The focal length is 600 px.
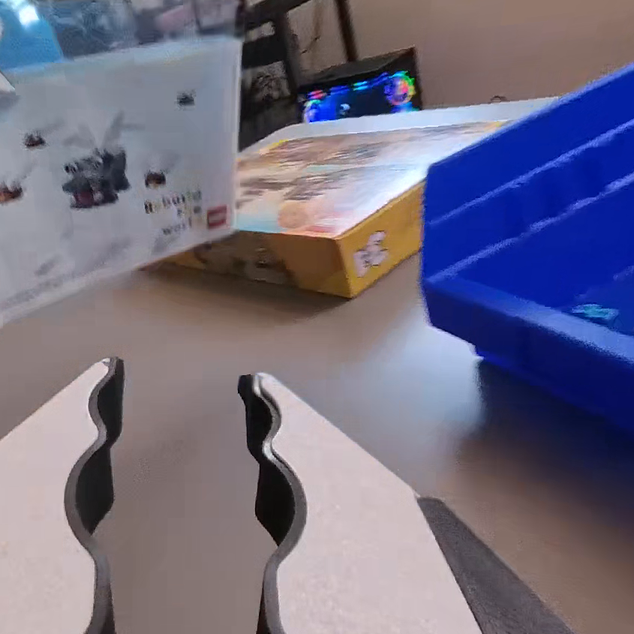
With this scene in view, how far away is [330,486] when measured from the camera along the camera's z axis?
9.6 cm

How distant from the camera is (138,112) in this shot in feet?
1.23

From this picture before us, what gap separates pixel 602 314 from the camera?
34.8 cm

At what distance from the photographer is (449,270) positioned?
0.33 m

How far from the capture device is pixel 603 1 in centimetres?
275.6

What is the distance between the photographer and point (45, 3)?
31.6 centimetres

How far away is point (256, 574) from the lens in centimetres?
24.5

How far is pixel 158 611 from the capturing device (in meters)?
0.23

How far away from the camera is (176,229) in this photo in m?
0.43
